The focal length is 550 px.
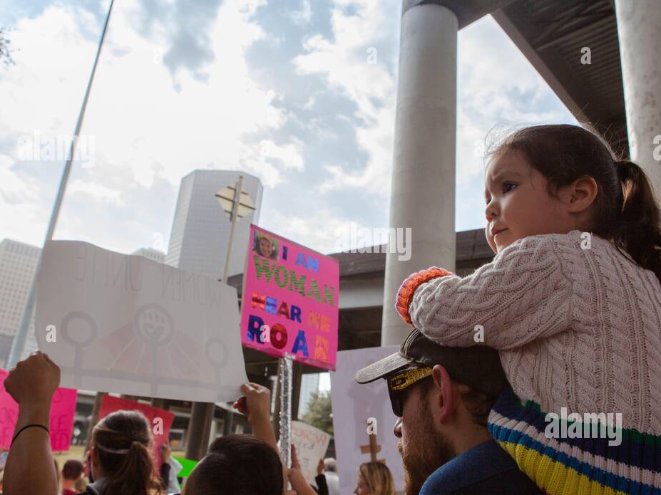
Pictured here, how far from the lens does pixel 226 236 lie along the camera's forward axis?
93.5 feet

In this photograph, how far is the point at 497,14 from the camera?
10620 millimetres

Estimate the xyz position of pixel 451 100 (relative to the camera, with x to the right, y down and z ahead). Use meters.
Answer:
(1.70, -2.06, 7.76)

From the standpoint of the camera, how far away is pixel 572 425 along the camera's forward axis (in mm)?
1021

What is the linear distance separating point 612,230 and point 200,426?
23959mm

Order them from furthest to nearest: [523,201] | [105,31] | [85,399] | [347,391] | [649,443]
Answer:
1. [85,399]
2. [105,31]
3. [347,391]
4. [523,201]
5. [649,443]

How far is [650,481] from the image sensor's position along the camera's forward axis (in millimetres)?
994

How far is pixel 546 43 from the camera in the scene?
1130 centimetres

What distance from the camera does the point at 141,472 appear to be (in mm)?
2913

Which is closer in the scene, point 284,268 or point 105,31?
point 284,268

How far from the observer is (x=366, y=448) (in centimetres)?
455

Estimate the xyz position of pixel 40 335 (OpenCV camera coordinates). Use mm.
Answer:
(-1094, 336, 2179)

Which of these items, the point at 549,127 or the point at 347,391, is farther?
the point at 347,391

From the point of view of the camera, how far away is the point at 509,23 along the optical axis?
10.8 meters

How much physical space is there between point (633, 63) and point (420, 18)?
444 centimetres

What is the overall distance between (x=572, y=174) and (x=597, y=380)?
1.98ft

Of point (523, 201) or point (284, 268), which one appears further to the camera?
point (284, 268)

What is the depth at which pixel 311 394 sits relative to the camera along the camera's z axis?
5440 centimetres

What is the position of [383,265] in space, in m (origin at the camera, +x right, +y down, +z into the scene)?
(1.54, 0.51, 15.66)

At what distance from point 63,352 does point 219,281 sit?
85cm

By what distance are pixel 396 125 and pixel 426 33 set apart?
1.63 metres

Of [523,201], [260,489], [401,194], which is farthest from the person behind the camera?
[401,194]

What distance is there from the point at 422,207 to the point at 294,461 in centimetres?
449
